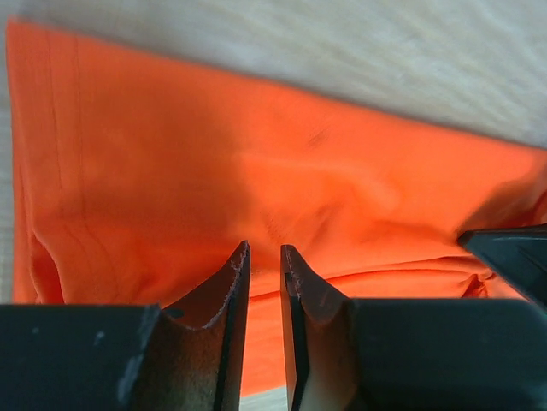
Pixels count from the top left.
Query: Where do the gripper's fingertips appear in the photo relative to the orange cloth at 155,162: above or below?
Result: below
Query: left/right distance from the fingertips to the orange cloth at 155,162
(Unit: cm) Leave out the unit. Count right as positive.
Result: -4.2
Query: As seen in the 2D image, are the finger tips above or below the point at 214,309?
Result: above
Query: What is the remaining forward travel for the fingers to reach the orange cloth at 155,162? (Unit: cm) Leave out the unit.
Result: 1.4
